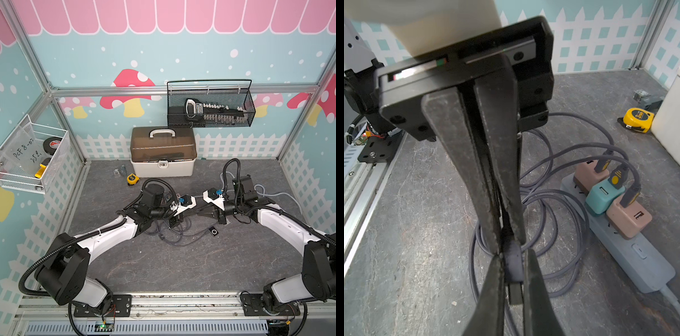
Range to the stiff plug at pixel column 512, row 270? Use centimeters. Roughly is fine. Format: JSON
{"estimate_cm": 9}
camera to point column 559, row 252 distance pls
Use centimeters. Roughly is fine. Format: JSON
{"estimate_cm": 28}
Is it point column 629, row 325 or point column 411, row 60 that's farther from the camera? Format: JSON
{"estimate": "point column 629, row 325"}
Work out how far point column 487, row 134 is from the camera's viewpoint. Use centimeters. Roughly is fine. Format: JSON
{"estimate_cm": 9}
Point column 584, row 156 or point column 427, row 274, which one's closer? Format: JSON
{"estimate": "point column 427, row 274"}
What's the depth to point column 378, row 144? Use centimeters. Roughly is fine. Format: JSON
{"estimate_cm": 42}
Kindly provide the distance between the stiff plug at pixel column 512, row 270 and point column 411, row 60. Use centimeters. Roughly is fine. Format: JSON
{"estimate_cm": 12}
